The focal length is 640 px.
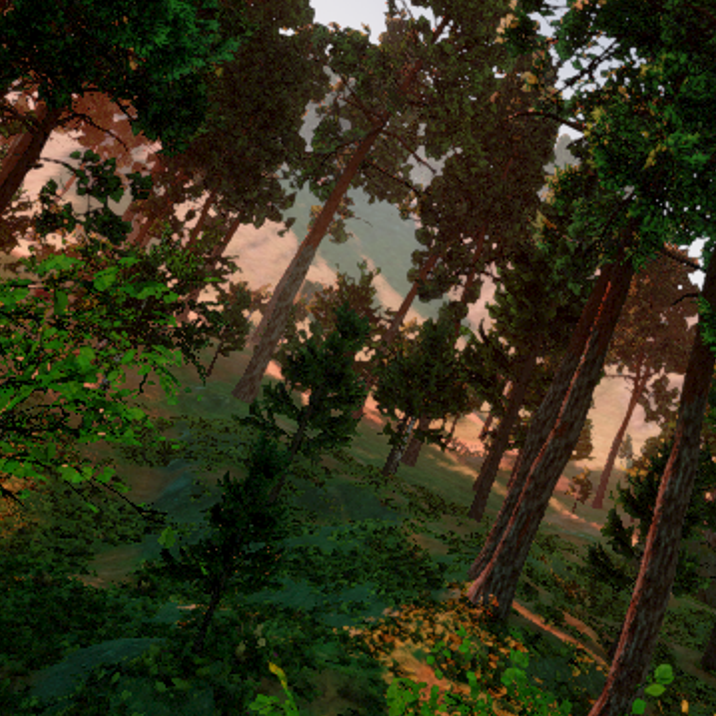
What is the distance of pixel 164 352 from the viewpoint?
29.1ft

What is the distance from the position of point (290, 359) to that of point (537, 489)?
13.0 metres

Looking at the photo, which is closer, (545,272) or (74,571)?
(74,571)

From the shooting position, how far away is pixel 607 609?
24483 millimetres

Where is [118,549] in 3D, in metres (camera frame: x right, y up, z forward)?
(-7.55, -6.00, 24.25)

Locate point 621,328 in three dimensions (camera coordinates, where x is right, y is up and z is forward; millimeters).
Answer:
(23083, 2595, 52937)

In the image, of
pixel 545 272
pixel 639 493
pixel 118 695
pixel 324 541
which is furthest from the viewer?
pixel 545 272

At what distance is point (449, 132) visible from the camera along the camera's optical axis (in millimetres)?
39634

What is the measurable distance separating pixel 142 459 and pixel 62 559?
794cm

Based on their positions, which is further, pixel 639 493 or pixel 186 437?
pixel 186 437

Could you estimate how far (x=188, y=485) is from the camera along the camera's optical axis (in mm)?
28091

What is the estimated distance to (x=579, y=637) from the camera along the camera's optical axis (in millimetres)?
18189

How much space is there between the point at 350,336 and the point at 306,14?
36.6 metres

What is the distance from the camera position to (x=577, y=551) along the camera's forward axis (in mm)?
32675

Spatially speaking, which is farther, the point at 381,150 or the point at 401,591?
the point at 381,150

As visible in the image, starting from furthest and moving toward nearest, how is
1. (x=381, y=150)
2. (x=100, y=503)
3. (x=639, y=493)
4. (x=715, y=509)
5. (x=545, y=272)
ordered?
(x=381, y=150)
(x=545, y=272)
(x=100, y=503)
(x=715, y=509)
(x=639, y=493)

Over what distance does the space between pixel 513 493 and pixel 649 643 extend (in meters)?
7.06

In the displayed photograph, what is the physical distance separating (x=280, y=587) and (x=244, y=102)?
4102cm

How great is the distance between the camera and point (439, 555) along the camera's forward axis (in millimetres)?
24271

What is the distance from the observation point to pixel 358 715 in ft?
42.5

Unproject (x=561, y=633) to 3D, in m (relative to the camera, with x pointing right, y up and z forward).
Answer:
(5.67, -7.31, 18.04)

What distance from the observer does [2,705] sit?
36.7 feet

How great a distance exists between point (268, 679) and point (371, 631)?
10.8 feet
